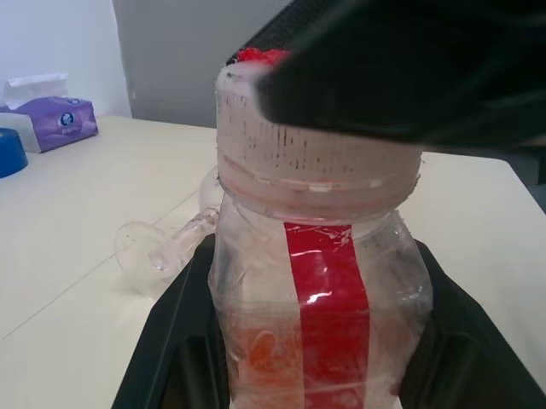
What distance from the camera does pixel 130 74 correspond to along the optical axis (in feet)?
2.547

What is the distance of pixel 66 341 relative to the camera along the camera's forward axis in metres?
0.218

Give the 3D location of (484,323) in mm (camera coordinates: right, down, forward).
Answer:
(38, 21, 61)

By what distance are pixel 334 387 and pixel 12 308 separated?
27.4 centimetres

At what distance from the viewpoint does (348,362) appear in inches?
2.41

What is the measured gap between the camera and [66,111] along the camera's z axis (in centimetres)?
55.8

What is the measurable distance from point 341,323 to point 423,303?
1.6 centimetres

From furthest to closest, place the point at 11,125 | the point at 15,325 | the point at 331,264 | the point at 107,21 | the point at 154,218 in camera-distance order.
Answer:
1. the point at 107,21
2. the point at 11,125
3. the point at 154,218
4. the point at 15,325
5. the point at 331,264

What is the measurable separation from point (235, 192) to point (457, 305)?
0.046m

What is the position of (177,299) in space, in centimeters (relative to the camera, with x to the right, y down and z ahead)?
(-1.9, 1.8, 6.5)

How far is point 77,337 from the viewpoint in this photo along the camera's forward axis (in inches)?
8.68

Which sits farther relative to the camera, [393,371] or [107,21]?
[107,21]

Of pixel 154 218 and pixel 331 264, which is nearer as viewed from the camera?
pixel 331 264

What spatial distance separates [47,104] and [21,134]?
63mm

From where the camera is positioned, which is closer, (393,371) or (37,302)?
(393,371)

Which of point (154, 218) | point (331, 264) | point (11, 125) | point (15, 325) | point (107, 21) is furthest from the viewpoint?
point (107, 21)

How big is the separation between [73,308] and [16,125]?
43.1cm

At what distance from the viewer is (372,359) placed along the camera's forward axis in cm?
6.2

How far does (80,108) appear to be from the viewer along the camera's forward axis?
58.0 cm

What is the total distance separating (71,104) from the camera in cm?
57.0

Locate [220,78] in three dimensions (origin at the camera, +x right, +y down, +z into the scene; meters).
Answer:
(-0.010, -0.023, 0.060)

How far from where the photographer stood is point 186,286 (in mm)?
67
